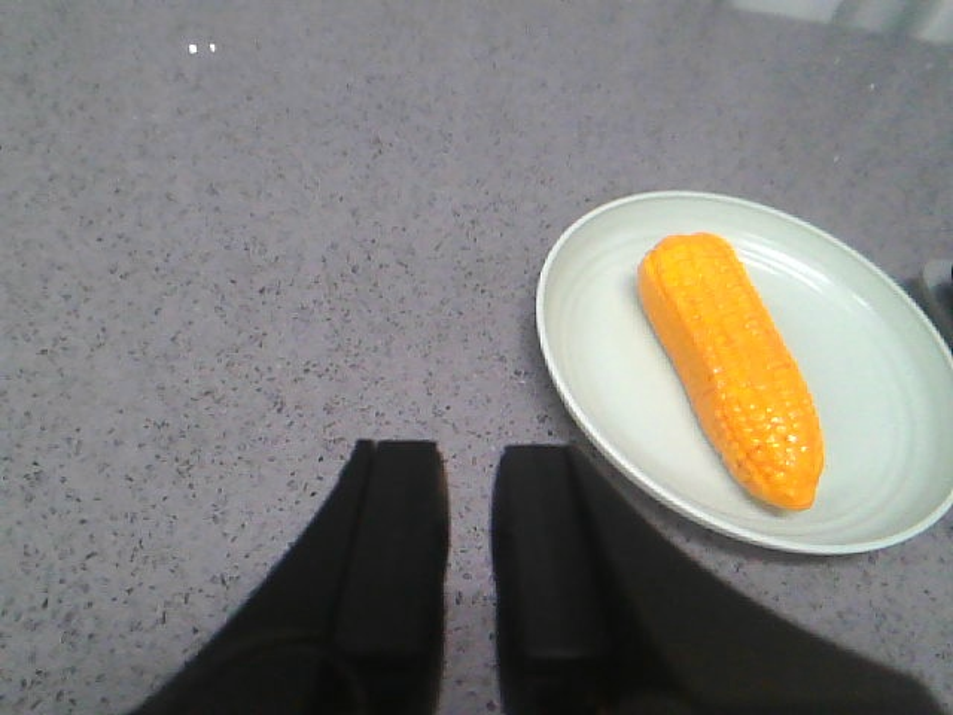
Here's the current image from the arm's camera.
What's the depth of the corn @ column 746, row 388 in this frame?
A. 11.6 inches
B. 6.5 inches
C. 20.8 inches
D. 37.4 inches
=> A
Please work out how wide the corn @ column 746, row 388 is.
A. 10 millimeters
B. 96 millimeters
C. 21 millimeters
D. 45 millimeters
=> D
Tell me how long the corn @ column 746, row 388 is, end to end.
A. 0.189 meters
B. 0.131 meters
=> B
